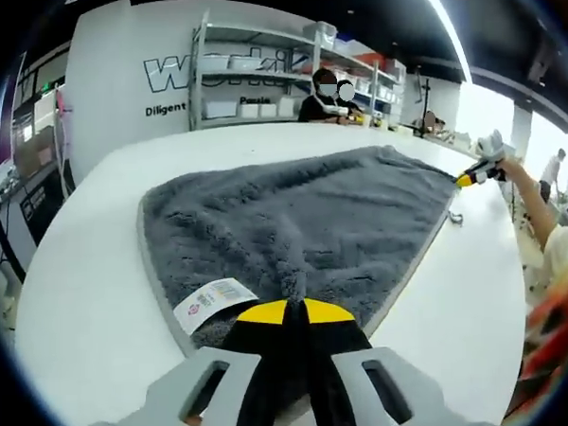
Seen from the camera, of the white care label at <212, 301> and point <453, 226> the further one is point <453, 226>.
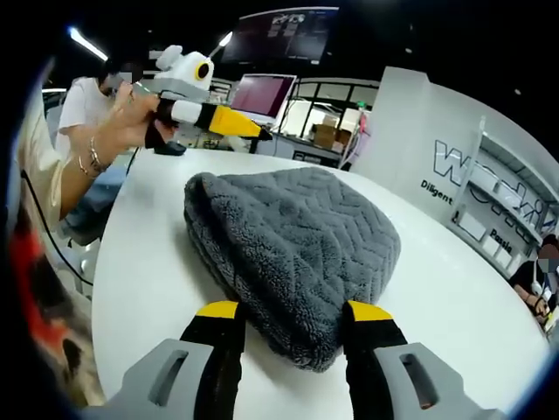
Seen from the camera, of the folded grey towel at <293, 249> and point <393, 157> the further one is point <393, 157>.
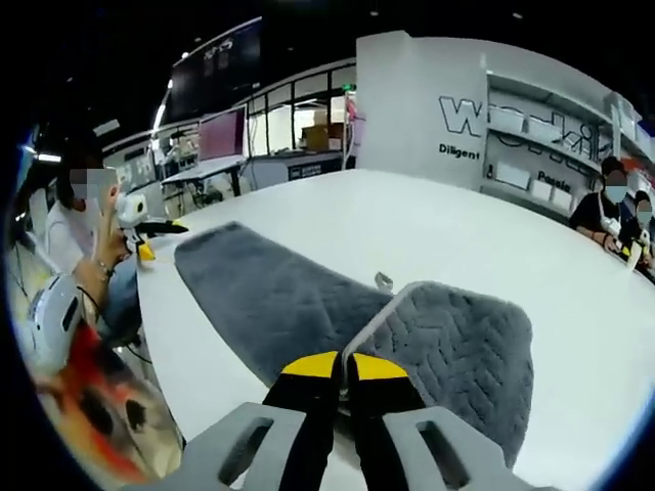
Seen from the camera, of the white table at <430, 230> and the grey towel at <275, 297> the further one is the white table.
